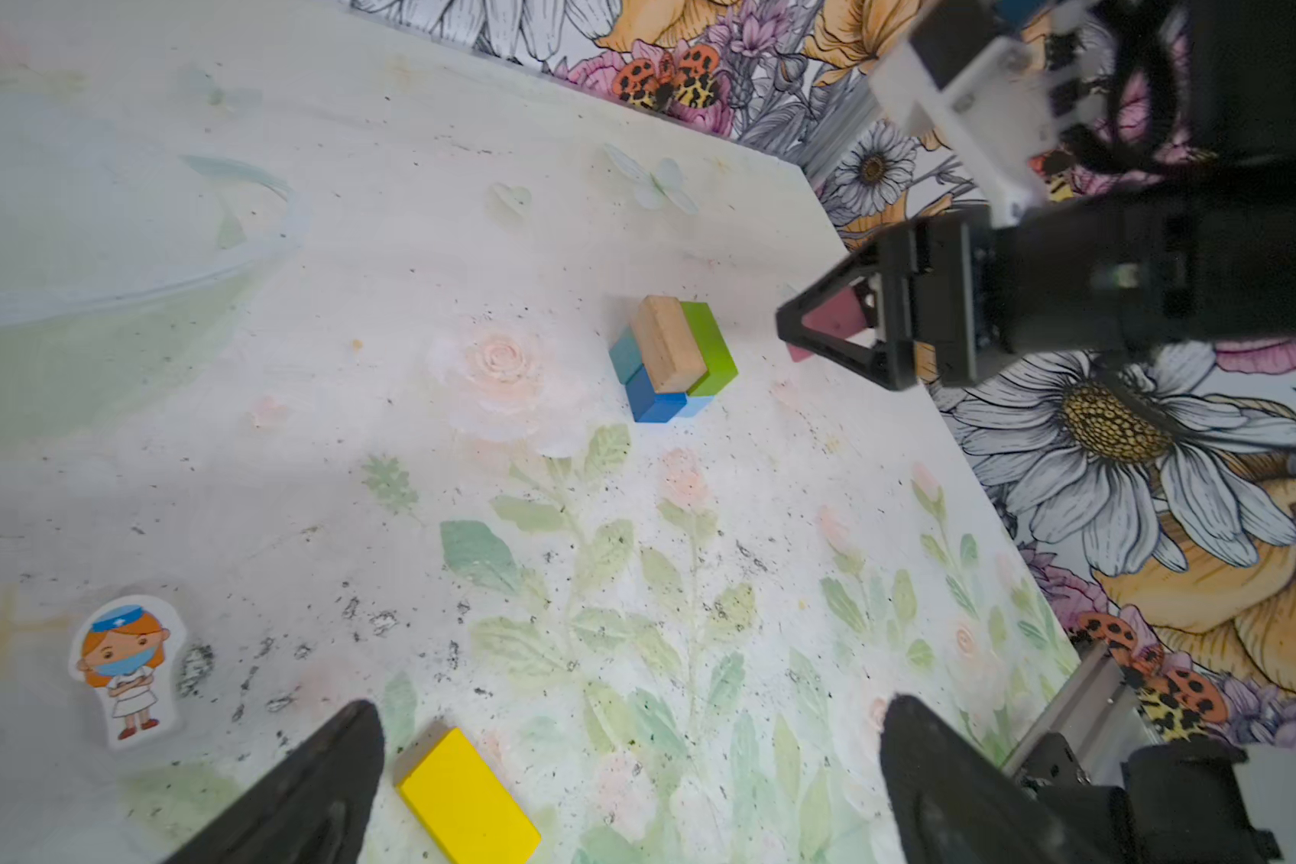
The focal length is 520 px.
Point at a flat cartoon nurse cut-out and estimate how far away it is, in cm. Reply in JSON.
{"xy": [124, 670], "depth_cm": 18.7}
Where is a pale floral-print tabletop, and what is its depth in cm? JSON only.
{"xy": [398, 312], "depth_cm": 32.6}
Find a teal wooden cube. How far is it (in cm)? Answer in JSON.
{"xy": [623, 354], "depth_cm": 39.3}
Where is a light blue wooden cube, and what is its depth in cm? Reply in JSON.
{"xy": [694, 406], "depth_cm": 40.0}
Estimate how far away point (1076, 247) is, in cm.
18.9
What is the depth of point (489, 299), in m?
0.37
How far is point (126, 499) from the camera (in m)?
0.22
